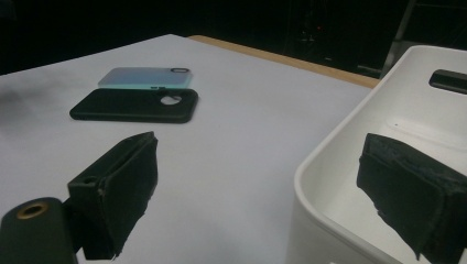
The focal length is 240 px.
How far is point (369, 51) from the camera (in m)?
1.543
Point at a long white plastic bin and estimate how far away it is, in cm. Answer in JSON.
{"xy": [411, 112], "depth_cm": 28.5}
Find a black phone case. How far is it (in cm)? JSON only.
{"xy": [110, 105], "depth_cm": 32.9}
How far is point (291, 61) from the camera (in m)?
0.542
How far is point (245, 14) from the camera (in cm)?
146.6
